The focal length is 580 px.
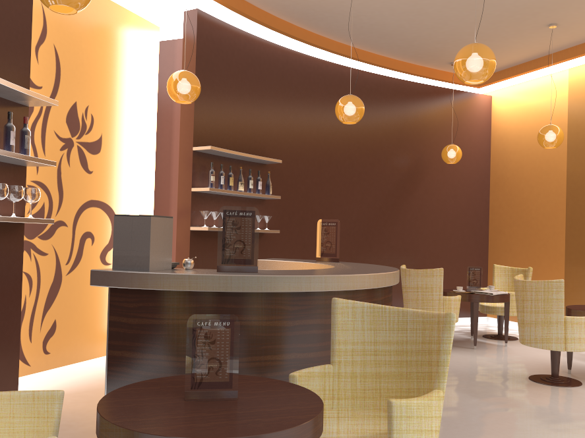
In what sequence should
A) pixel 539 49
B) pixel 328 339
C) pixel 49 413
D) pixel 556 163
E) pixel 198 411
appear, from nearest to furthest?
pixel 198 411 < pixel 49 413 < pixel 328 339 < pixel 539 49 < pixel 556 163

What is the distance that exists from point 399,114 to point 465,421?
5.58 metres

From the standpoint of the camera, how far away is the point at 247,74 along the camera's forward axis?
280 inches

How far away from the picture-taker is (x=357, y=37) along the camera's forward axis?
25.5 feet

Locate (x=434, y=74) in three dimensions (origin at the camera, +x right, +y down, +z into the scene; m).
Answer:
(2.21, -2.24, 9.08)

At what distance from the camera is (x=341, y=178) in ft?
27.3

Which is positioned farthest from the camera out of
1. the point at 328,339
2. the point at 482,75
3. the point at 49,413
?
the point at 482,75

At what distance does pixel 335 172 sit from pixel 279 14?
2297 mm

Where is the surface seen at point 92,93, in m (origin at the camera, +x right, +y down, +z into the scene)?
(-2.05, -1.29, 6.03)

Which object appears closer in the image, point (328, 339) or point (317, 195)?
point (328, 339)

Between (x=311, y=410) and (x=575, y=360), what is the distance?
561 centimetres

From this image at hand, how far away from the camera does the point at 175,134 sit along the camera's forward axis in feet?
24.2

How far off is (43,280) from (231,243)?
8.84 ft

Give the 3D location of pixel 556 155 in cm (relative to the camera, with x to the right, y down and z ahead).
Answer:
(387, -94, 858)

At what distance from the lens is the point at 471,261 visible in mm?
9584

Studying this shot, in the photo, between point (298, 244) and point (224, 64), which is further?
point (298, 244)

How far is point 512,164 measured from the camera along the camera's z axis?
934 cm

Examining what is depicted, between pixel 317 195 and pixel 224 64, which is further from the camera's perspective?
pixel 317 195

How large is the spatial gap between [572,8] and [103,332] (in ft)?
20.7

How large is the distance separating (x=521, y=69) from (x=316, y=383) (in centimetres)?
729

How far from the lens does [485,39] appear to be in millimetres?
7690

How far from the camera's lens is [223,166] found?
6.79 m

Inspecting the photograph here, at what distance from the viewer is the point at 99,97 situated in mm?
6124
